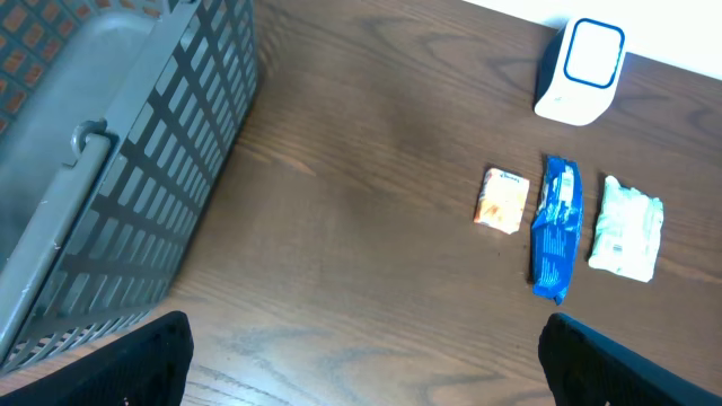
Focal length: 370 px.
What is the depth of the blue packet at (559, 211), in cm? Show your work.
Real size ≈ 18.5 cm
Edges: (541, 296), (571, 161)
Size in pixels = √((571 − 541)² + (296 − 161)²) = 138 px
Depth = focal length × real size / size in pixels = 370 × 18.5 / 138 = 49.6 cm
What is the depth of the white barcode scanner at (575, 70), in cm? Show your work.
Real size ≈ 10.4 cm
Edges: (541, 61), (618, 81)
Size in pixels = √((618 − 541)² + (81 − 61)²) = 80 px
Depth = focal length × real size / size in pixels = 370 × 10.4 / 80 = 48.1 cm
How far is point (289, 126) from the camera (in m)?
0.494
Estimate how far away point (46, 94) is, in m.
0.453
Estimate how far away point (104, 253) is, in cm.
23.5
